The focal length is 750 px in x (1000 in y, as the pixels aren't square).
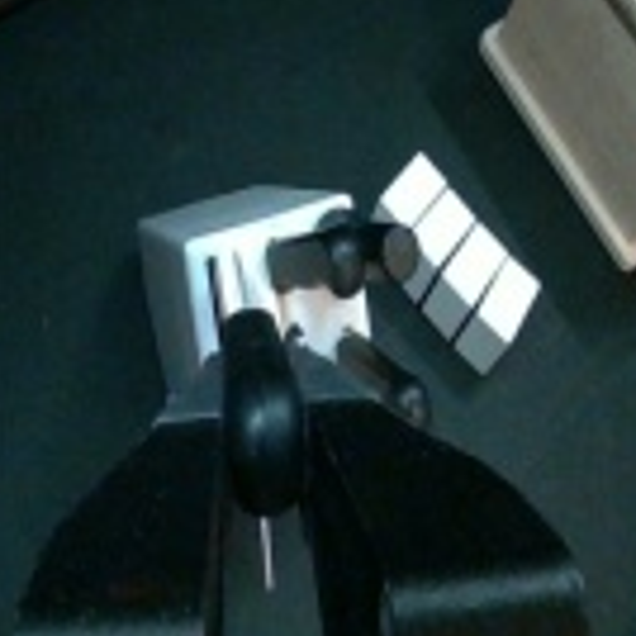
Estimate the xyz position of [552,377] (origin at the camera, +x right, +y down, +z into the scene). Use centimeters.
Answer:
(13.0, 2.4, 43.0)

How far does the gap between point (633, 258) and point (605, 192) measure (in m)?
0.033

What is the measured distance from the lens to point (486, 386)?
422mm

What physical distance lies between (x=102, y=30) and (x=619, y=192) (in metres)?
0.319

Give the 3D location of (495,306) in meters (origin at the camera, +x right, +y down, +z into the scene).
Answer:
(0.093, -0.005, 0.403)

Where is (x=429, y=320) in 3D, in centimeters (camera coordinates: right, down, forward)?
(6.2, 0.1, 43.0)

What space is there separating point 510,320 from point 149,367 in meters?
0.191

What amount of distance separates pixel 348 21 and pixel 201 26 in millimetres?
96

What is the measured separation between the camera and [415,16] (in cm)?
49.3

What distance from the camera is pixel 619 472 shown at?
419 millimetres

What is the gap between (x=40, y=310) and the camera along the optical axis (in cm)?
39.2

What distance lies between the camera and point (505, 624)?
0.075m

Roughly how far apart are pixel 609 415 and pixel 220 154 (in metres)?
0.246

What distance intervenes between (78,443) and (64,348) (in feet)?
0.133

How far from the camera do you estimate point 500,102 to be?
1.584ft

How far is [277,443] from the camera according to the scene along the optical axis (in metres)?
0.112

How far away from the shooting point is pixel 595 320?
0.445 metres

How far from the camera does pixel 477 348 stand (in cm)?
41.6
